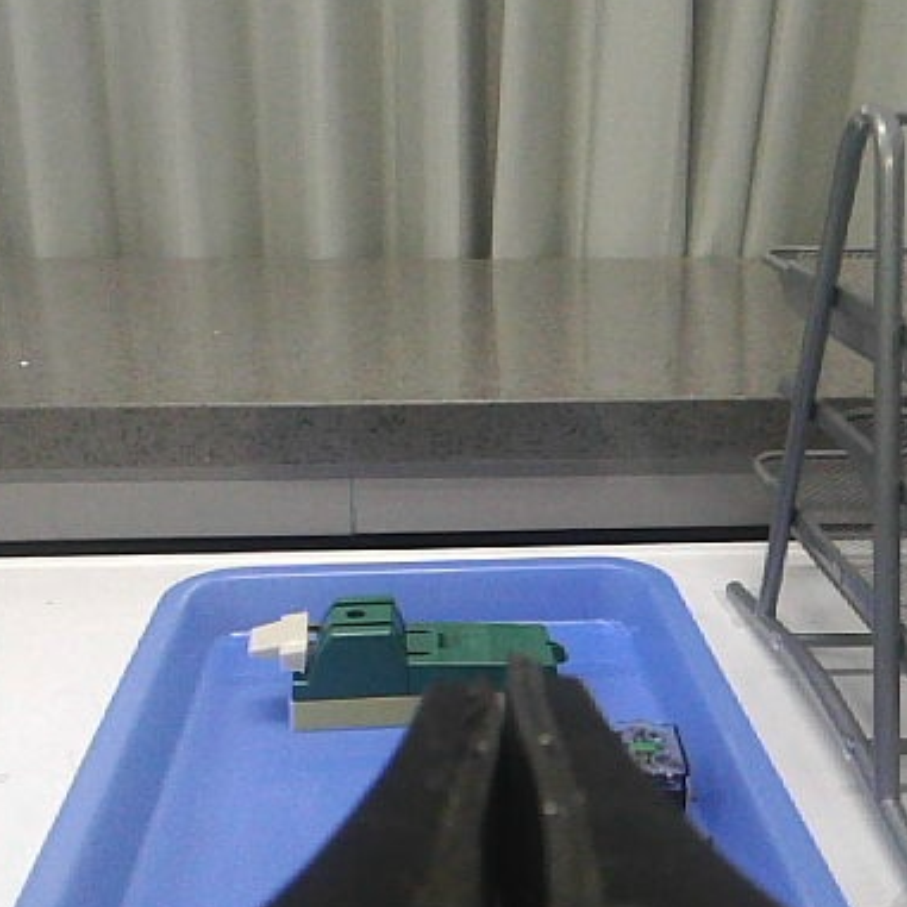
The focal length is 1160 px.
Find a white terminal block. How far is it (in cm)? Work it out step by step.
Pixel: (286, 636)
Edge pixels: (248, 641), (308, 641)
Apparent span = 308 - 248 = 60 px
Real span ≈ 2.8 cm
Distance = focal length · real span / apparent span = 1160 · 2.8 / 60 = 54.1 cm
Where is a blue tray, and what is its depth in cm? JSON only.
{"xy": [201, 803], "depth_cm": 47.1}
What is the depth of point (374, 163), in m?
1.312
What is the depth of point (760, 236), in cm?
134.3
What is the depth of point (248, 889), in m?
0.422
